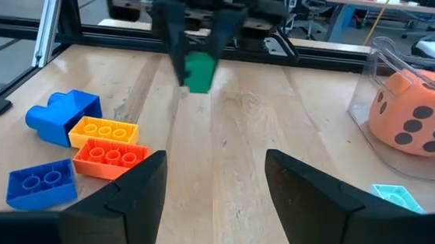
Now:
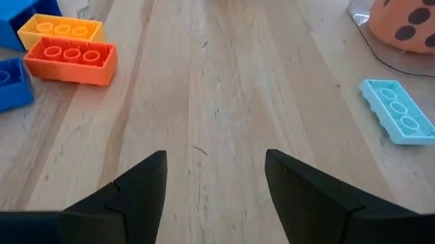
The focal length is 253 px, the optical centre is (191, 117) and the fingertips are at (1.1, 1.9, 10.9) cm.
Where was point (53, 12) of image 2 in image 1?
[97, 115]
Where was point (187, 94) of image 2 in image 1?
[211, 193]
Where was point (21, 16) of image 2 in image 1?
[72, 120]
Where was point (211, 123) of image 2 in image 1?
[233, 224]
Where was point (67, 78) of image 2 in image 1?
[106, 177]
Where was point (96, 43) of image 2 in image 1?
[134, 145]
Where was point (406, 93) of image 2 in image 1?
[413, 199]
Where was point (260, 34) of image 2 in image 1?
[273, 134]
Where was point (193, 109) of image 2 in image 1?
[216, 210]
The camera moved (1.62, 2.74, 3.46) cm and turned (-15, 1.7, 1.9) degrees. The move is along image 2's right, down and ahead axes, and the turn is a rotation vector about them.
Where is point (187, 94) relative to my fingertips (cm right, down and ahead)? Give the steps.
Same point in image 1: (211, 193)
Lens distortion: small
With the camera's turn undone = (211, 193) rotated by (15, -1.7, -1.9) degrees = (204, 124)
Parallax in y = 124 - 94 = 30 px
Pixels from centre = 124 - 117 = 7 px
Depth = (focal length * move down - pixels from centre * move ahead) / parallax = (253 * 2.74 - 7 * 3.46) / 30 = (693.22 - 24.22) / 30 = 669 / 30 = 22.3 cm
Right of the camera = (x - centre x) * depth / focal length = (187 - 191) * 22.3 / 253 = -0.4 cm
Down from the camera = (y - centre y) * depth / focal length = (94 - 117) * 22.3 / 253 = -2.0 cm
Offset = (right, down, depth) - fingertips = (-0.4, -2.0, 22.3) - (1.1, 1.9, 10.9) = (-1.5, -3.9, 11.4) cm
Is that point where the fingertips would close? no
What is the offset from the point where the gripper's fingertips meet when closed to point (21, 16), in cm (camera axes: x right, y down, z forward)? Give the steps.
Same point in image 1: (72, 120)
Lens distortion: small
With the camera's turn undone = (72, 120) rotated by (15, -1.7, -1.9) degrees = (58, 56)
Parallax in y = 56 - 16 = 40 px
Pixels from centre = 56 - 117 = -61 px
Depth = (focal length * move down - pixels from centre * move ahead) / parallax = (253 * 2.74 - (-61) * 3.46) / 40 = (693.22 - (-211.06)) / 40 = 904.28 / 40 = 22.6 cm
Right of the camera = (x - centre x) * depth / focal length = (21 - 191) * 22.6 / 253 = -15.2 cm
Down from the camera = (y - centre y) * depth / focal length = (16 - 117) * 22.6 / 253 = -9.0 cm
Offset = (right, down, depth) - fingertips = (-15.2, -9.0, 22.6) - (1.1, 1.9, 10.9) = (-16.3, -10.9, 11.7) cm
Is that point where the fingertips would close? no
